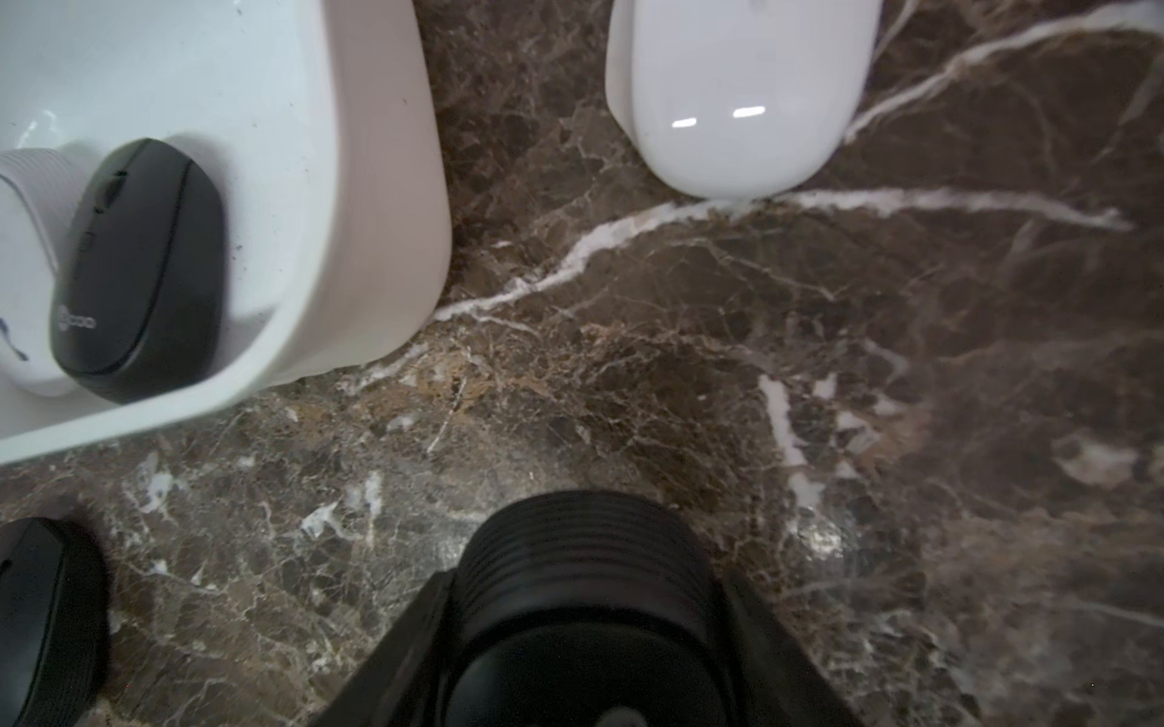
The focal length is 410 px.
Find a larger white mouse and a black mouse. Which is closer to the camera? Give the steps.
Larger white mouse: pixel (733, 79), depth ≈ 9.6 cm
Black mouse: pixel (143, 271), depth ≈ 14.5 cm
Compare the depths: 9.6 < 14.5
Closer: larger white mouse
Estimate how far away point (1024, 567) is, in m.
0.109
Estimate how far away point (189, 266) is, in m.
0.153
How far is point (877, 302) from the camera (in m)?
0.115
